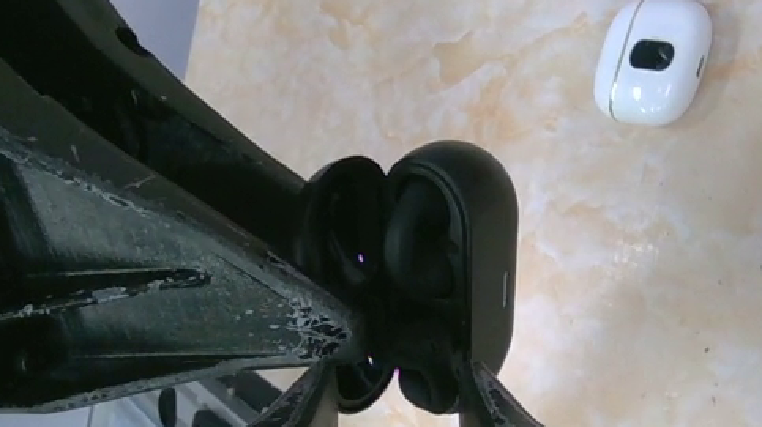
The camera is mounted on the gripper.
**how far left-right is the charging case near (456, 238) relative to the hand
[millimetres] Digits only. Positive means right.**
12

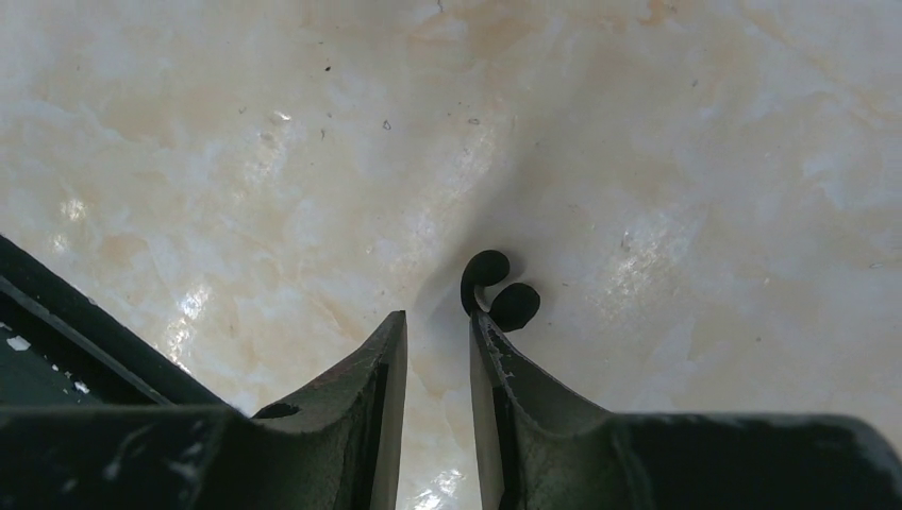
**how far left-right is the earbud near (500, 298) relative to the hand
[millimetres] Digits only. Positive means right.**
20

